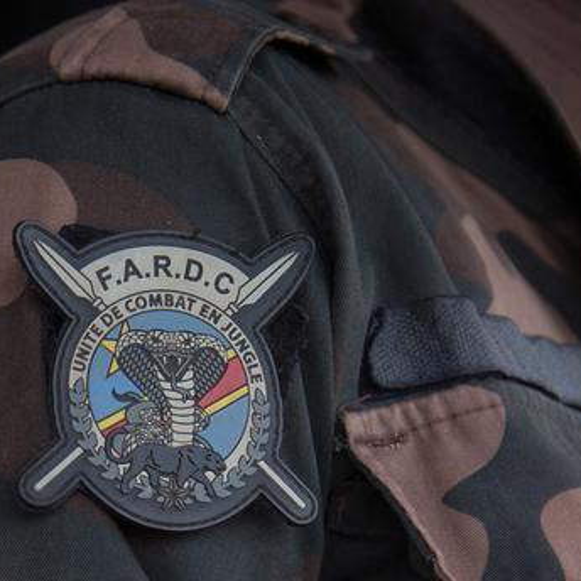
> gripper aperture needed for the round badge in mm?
Approximately 83 millimeters.
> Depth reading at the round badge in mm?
It's roughly 649 millimeters from the lens.
